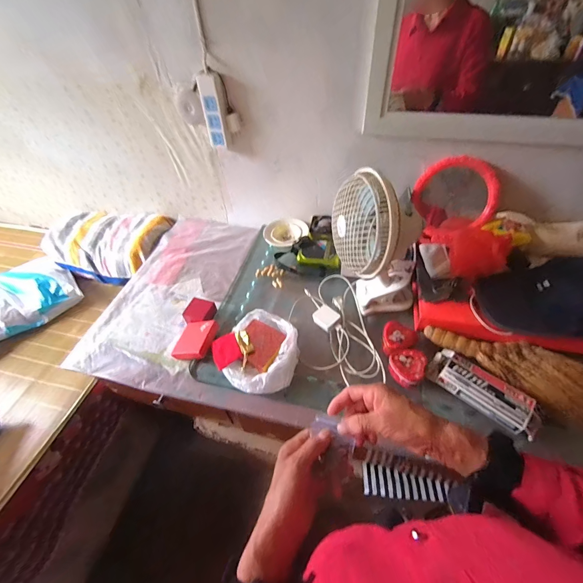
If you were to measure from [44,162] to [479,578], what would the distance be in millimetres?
1526

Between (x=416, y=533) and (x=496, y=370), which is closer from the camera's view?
(x=416, y=533)

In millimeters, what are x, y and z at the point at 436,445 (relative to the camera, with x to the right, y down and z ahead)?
(158, 168, 340)

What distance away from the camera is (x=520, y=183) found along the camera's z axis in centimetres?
74.1

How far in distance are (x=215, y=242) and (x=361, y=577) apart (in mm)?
907

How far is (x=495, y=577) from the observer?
214 millimetres

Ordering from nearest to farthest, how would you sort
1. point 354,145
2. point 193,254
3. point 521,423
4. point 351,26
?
point 521,423 < point 351,26 < point 354,145 < point 193,254

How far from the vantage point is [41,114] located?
0.979 meters

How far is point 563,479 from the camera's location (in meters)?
0.319

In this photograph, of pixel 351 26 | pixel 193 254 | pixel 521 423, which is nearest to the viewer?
pixel 521 423

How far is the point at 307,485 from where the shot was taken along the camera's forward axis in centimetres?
35.7

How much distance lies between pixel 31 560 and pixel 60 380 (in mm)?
406

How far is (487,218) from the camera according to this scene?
0.758m

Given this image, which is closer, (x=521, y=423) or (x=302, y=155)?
(x=521, y=423)

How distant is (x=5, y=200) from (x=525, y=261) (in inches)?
75.24

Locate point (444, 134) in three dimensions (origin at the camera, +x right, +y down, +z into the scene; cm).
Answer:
(35.6, -36.6, 71.8)

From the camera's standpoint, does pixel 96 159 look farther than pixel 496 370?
Yes

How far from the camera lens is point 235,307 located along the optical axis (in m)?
0.817

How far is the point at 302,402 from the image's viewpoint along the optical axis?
25.34 inches

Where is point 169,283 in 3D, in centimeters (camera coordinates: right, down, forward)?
(-35.5, -2.4, 90.2)

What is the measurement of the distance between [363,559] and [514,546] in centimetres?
11.9

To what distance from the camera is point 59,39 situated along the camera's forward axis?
0.793m

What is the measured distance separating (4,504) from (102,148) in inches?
38.65
